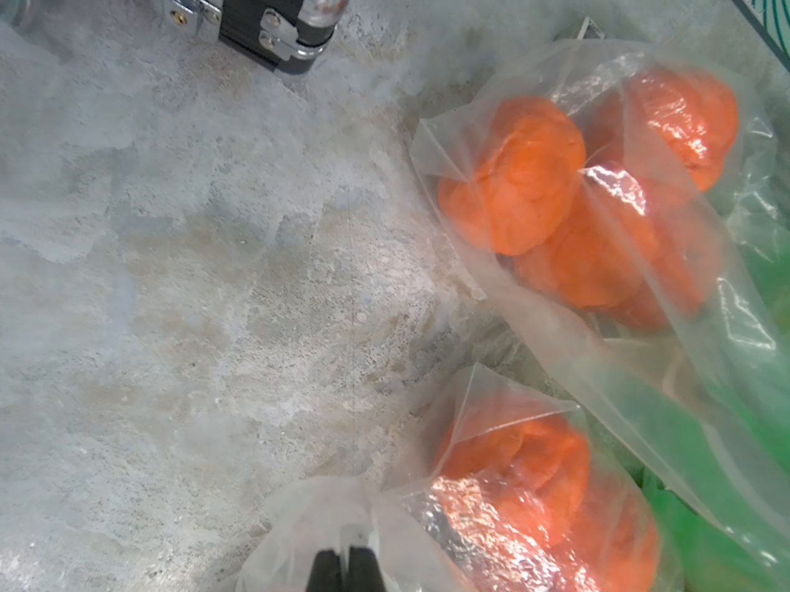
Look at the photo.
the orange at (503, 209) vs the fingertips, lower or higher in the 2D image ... higher
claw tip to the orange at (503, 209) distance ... 6.0 inches
